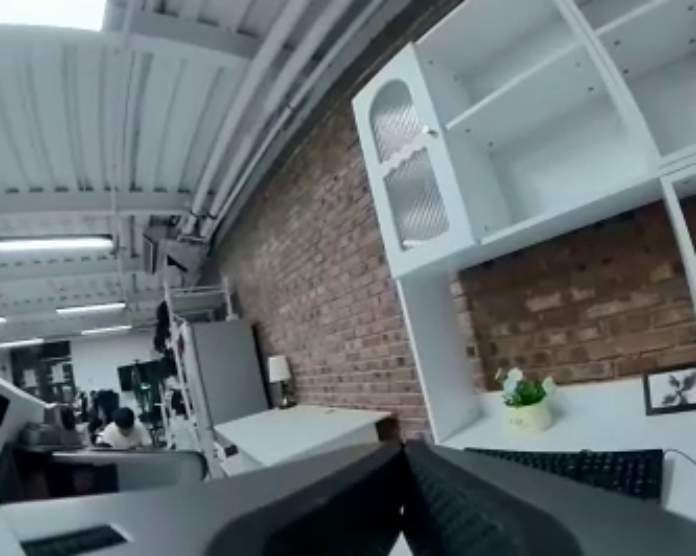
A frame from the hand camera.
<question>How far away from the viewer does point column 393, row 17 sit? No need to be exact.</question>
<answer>1.4m</answer>
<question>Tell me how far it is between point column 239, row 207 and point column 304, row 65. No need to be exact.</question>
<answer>1.6m</answer>
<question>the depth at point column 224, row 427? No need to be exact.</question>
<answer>1.9m</answer>
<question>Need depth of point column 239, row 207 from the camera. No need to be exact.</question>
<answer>2.9m</answer>
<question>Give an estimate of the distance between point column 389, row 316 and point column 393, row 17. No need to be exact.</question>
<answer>1.5m</answer>
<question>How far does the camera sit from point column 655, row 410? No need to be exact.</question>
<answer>0.5m</answer>
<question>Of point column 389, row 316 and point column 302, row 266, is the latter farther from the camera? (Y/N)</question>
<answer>Y</answer>
